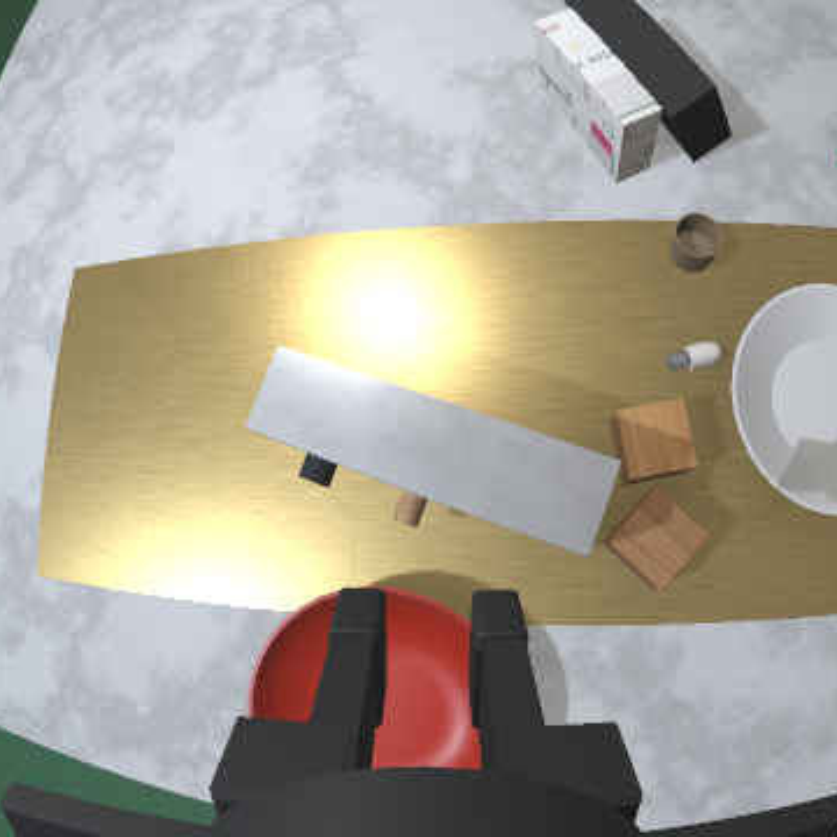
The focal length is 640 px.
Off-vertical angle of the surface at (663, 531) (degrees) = 90
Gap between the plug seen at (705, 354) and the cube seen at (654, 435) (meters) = 0.026
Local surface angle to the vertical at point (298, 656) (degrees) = 49
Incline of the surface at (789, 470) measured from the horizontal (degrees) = 31
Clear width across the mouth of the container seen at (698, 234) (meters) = 0.031
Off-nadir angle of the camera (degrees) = 16
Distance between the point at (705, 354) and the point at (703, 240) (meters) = 0.087
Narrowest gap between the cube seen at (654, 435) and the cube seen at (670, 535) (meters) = 0.007
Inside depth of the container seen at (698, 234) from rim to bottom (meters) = 0.022
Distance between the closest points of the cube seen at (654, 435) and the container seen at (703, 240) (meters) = 0.099
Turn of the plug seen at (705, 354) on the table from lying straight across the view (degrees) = 11
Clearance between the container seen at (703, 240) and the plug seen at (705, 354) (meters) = 0.053
